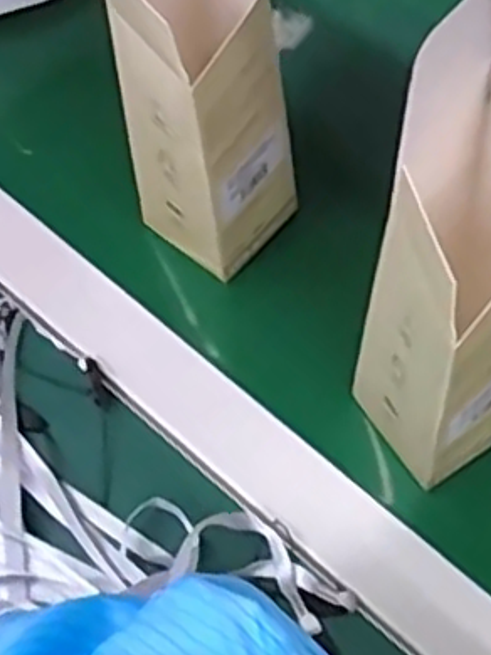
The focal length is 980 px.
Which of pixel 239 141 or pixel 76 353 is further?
pixel 76 353

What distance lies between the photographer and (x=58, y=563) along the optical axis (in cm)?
43.5

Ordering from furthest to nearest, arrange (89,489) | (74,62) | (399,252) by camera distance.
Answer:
(74,62), (89,489), (399,252)

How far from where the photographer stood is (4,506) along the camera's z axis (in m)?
0.445

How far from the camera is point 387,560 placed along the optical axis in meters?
0.451

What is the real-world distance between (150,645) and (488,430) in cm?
20.8

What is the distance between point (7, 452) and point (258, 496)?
117 mm

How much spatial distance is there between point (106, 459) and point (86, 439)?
0.57 inches

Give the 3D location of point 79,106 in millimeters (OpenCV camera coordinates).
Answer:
(-113, -151, 665)

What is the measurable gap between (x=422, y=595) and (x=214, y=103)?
23.7cm

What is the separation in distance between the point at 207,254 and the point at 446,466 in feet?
0.518

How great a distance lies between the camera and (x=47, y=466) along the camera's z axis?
47.7 centimetres

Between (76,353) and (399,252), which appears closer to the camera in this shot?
(399,252)

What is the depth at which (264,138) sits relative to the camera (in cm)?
46.2

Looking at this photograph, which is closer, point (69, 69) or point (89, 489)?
point (89, 489)

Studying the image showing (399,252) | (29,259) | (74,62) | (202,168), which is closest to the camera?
(399,252)

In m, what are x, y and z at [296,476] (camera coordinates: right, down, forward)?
(0.024, 0.069, 0.464)

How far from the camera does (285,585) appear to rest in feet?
1.427

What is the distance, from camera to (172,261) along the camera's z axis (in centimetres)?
72.2

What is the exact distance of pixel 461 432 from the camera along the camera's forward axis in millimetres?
416

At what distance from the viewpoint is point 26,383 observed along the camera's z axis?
49.1 centimetres

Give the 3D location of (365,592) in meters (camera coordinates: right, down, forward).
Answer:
(0.054, 0.118, 0.445)
